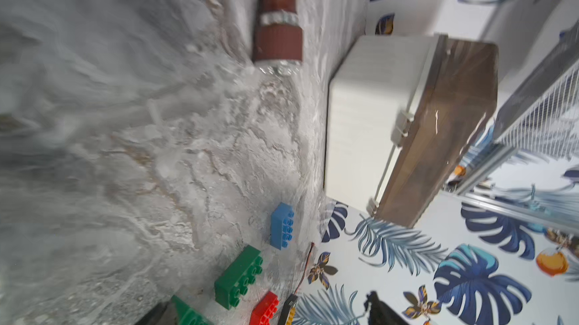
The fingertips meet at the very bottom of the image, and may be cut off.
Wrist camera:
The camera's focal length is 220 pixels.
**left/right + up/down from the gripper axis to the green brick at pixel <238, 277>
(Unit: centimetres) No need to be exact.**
Left by 4 cm / down by 11 cm.

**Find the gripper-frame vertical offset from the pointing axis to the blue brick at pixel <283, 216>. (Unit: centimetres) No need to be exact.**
Down by 9 cm.

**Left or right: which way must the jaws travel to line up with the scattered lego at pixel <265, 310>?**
Left.

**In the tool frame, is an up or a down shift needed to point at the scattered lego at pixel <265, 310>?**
Down.

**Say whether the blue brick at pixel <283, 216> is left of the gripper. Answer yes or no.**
No.

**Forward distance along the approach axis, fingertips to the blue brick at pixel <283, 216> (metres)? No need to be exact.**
Around 0.21 m.

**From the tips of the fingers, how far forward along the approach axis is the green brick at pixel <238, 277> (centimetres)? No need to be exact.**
Around 12 cm.

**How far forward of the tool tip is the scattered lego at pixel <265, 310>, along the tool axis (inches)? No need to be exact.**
Around 8 in.

